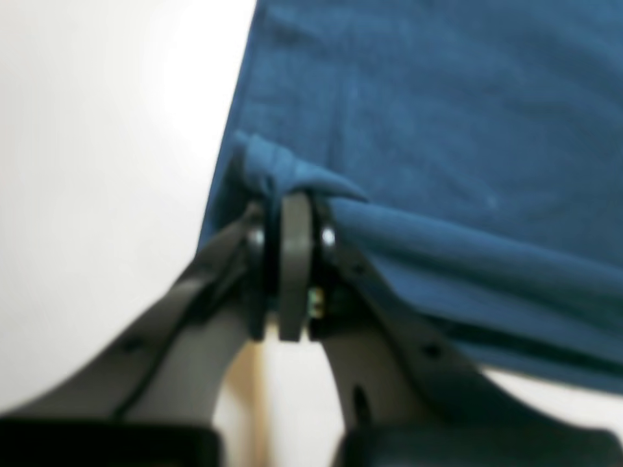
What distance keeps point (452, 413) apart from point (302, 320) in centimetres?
5.8

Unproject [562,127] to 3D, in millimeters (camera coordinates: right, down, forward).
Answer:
(127, -54, 191)

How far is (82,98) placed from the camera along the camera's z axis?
155mm

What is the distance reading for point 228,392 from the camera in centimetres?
16.2

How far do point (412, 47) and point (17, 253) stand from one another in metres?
0.214

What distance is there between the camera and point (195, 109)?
163mm

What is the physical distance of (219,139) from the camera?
6.49 inches

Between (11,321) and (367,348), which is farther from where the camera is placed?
(11,321)

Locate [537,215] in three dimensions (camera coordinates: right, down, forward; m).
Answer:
(0.110, -0.009, 0.183)

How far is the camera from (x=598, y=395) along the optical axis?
0.184 meters

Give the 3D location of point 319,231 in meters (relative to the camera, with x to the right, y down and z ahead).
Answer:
(0.002, -0.001, 0.101)

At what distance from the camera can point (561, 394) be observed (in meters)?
0.180

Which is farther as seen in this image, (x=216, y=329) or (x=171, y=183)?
(x=171, y=183)

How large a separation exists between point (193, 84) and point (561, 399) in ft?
0.767

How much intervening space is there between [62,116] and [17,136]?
2.2 cm

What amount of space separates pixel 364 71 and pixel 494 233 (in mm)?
101

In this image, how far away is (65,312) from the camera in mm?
151

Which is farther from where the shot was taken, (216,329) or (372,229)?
(372,229)

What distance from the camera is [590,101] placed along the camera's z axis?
201mm

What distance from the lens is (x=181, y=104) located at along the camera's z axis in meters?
0.162

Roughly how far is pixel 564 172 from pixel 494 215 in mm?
45
